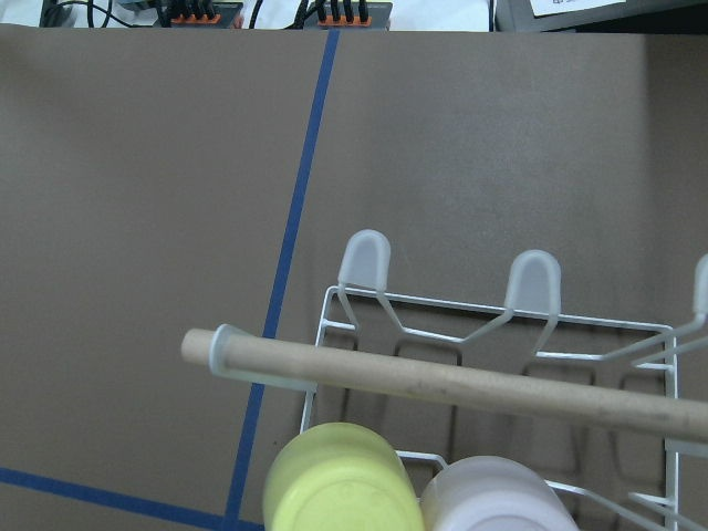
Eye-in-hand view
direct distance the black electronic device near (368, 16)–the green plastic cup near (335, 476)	48.8 cm.
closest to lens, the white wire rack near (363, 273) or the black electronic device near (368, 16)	The white wire rack.
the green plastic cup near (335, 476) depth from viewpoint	18.9 cm.
